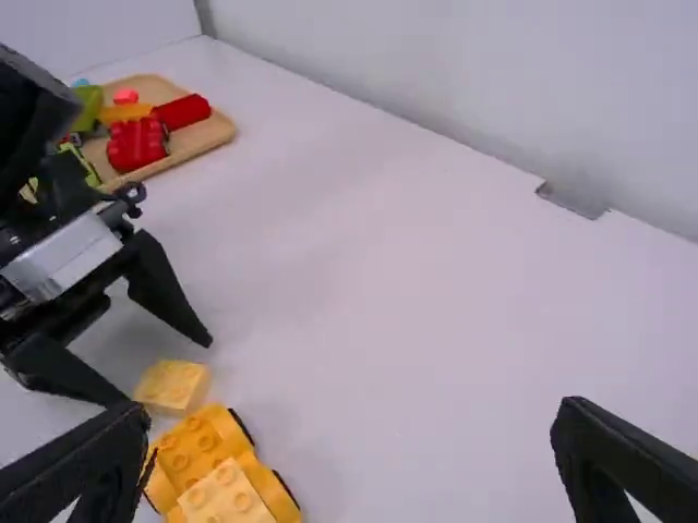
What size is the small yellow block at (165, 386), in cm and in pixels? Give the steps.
Actual size ≈ 4.1 cm
Edges: (140, 382), (205, 393)
Apparent size = √((205 - 140)² + (393 - 382)²) = 66 px
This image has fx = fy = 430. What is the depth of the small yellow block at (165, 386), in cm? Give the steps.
Depth = focal length × actual size / apparent size = 430 × 4.1 / 66 = 26.7 cm
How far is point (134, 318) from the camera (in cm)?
33.7
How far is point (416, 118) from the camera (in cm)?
56.7
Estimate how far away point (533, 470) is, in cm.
24.7
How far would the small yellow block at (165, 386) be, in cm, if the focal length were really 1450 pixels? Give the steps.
Depth = focal length × actual size / apparent size = 1450 × 4.1 / 66 = 90.1 cm
